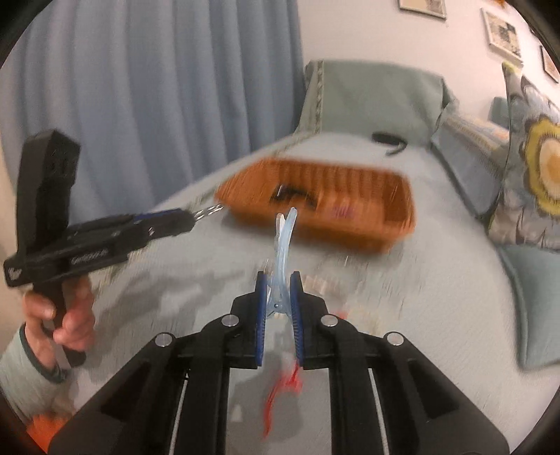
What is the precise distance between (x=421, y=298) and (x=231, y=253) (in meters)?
0.266

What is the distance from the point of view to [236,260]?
0.293 metres

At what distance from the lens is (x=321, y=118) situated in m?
1.082

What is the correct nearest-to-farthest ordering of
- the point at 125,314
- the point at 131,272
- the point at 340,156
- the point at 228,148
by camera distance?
the point at 125,314
the point at 131,272
the point at 340,156
the point at 228,148

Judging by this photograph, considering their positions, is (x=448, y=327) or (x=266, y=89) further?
(x=266, y=89)

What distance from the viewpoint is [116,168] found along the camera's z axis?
42.9 centimetres

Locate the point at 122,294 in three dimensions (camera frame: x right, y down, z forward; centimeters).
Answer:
(-23.3, 9.9, 24.7)

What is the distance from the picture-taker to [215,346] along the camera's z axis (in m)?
0.061

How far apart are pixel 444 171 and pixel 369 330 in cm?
71.9

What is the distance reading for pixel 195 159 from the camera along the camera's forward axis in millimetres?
706

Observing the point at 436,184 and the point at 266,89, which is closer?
the point at 436,184

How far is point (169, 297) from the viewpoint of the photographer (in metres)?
0.244

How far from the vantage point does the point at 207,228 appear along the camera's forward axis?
36.3 cm

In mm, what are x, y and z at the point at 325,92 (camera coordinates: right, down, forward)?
(261, -752, 1018)

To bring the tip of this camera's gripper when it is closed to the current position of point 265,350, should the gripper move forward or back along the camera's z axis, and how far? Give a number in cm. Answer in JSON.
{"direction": "forward", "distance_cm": 5.6}

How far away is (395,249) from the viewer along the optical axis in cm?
28.4

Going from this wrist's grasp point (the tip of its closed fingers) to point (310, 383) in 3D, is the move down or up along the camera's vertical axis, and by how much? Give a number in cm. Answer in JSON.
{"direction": "down", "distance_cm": 10.3}

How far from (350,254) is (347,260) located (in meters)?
0.013

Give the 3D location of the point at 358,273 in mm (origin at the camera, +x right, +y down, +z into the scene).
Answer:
(101, 58, 255)

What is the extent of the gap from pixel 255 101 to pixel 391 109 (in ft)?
2.279

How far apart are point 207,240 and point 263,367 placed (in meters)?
0.223

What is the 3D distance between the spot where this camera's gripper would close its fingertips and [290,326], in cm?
10.2

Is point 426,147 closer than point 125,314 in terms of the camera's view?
No

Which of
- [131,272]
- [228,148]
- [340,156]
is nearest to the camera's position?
[131,272]

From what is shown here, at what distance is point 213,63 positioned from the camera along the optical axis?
572mm

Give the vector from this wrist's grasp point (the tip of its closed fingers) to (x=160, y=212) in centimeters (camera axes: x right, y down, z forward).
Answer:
(-10.0, -4.8, 3.0)

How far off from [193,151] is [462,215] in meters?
0.830
